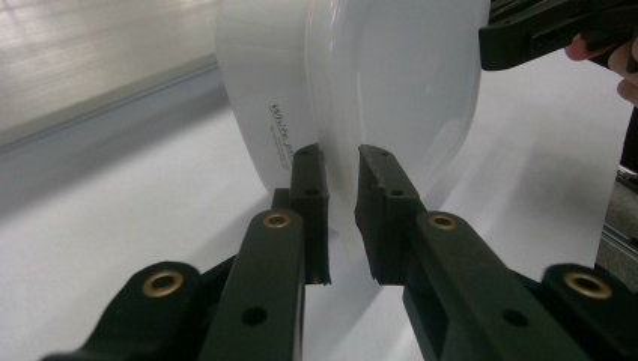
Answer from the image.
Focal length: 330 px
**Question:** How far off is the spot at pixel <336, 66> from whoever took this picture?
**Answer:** 4.0 inches.

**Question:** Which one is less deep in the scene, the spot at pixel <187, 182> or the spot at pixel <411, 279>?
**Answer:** The spot at pixel <411, 279>.

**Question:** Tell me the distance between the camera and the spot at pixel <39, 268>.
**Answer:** 5.9 inches.

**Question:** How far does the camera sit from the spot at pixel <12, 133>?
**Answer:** 7.0 inches.

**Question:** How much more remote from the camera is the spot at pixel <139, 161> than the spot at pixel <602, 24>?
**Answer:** 1.8 inches.

